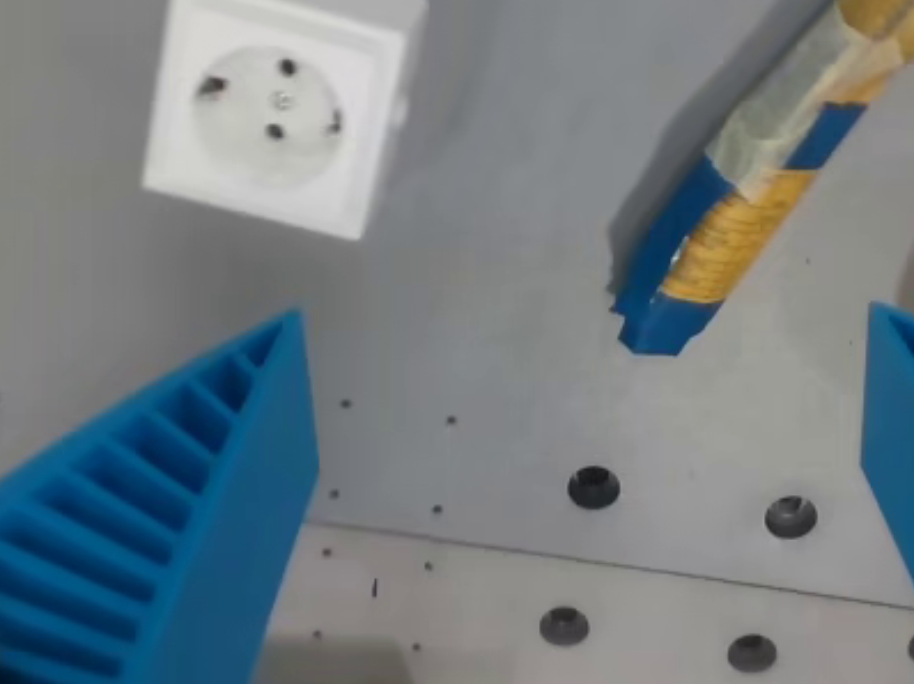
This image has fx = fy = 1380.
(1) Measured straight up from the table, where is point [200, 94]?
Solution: 4.5 cm
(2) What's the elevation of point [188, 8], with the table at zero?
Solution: 4.5 cm
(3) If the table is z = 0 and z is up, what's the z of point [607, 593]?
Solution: 0.0 cm
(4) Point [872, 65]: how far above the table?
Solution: 3.2 cm
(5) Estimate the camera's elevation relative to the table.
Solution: 41.1 cm
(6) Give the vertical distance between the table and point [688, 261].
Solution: 3.6 cm
